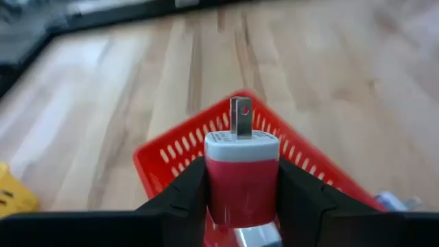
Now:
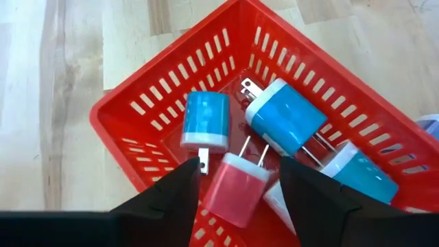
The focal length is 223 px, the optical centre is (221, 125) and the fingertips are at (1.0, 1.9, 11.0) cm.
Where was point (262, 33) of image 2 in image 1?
[261, 118]
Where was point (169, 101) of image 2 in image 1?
[185, 156]
